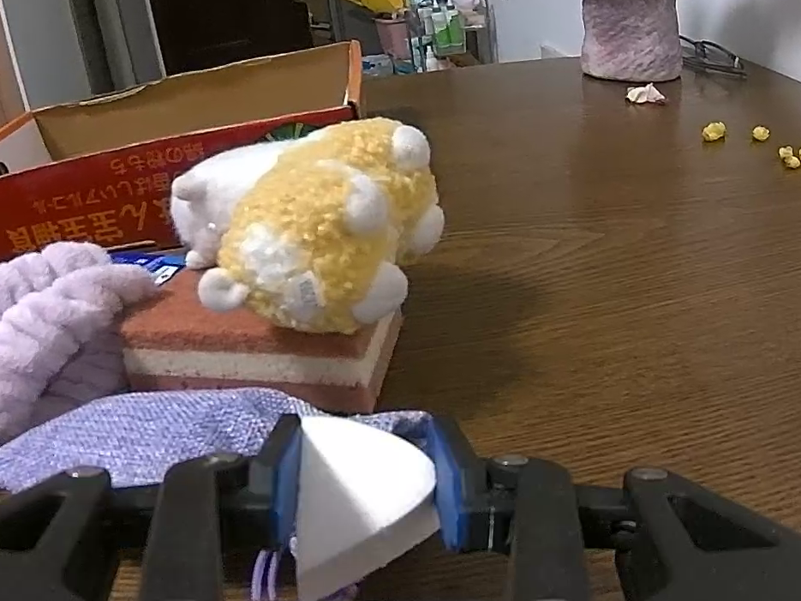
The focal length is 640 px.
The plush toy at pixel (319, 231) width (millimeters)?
53 mm.

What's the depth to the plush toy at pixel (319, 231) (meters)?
0.187 m.

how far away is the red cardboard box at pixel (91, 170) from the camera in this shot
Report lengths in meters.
0.352 m.

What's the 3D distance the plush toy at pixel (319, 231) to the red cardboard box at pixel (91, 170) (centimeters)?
23.0 cm.

